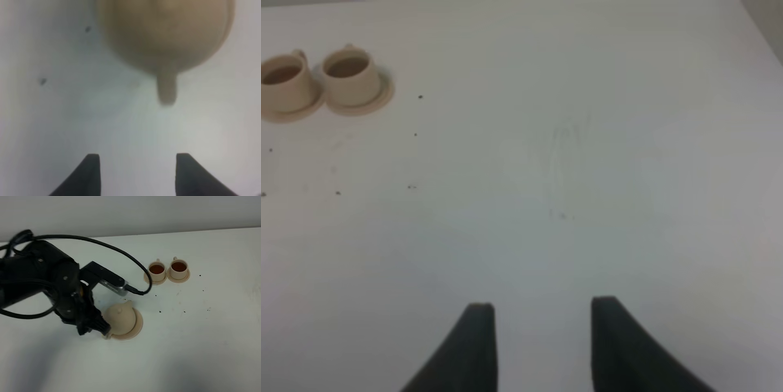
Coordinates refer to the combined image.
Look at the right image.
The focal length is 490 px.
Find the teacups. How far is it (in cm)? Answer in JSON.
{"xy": [347, 73], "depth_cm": 53.0}
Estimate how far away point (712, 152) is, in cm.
46.3
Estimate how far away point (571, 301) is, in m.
0.373
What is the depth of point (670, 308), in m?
0.365
